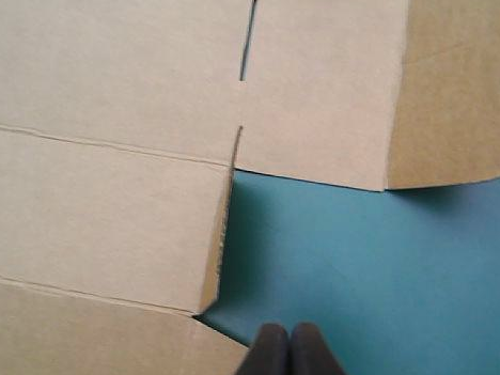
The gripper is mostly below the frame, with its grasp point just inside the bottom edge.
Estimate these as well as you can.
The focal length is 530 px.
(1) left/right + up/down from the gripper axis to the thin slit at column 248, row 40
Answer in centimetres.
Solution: It's 2.4 centimetres to the left and 6.2 centimetres up in the gripper's frame.
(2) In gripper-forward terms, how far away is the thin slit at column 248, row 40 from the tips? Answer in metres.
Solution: 0.284 metres or so.
